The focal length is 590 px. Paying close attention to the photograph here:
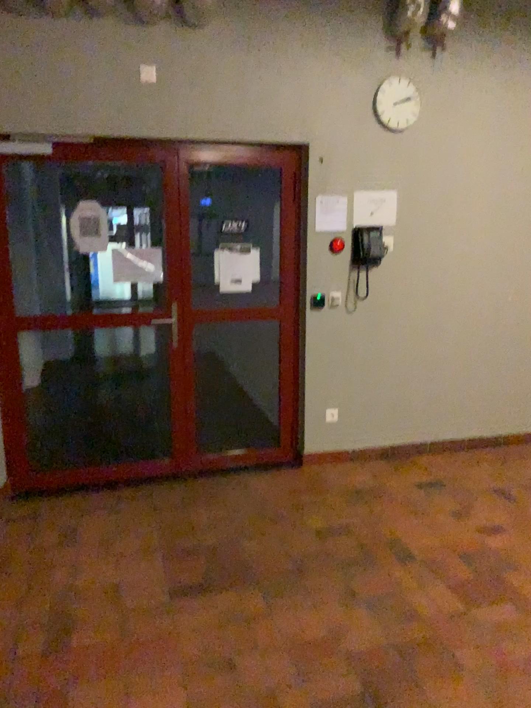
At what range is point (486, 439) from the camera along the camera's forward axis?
4395 millimetres

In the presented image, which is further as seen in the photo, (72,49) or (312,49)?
(312,49)

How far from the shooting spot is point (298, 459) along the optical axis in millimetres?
4043

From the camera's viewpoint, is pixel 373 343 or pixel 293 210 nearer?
pixel 293 210

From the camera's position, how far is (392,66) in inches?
144

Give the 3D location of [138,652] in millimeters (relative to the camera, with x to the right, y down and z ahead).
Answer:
(-479, 1164, 2238)

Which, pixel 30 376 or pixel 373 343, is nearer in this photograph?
pixel 30 376

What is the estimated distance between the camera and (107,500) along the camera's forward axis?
357cm

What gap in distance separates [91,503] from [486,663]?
90.5 inches

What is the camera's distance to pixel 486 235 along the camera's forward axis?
4.06 meters

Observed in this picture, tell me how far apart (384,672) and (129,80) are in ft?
10.3

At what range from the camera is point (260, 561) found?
9.46ft

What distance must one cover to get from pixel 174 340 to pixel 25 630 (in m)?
1.86

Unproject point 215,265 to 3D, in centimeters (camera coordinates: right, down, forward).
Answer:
(-31, -52, 379)

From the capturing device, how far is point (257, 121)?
3.53 metres

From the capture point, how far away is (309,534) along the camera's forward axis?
314 centimetres

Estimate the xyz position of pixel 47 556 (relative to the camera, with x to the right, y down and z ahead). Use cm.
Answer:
(-109, 105, 295)

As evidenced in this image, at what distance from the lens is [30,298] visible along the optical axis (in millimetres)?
3543

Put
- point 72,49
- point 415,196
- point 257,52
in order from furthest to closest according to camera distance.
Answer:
1. point 415,196
2. point 257,52
3. point 72,49

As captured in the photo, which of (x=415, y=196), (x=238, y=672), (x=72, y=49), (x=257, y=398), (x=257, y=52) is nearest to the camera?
(x=238, y=672)

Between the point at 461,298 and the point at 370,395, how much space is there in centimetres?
93

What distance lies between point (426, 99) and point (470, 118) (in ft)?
1.13

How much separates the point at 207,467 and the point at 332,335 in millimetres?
1219
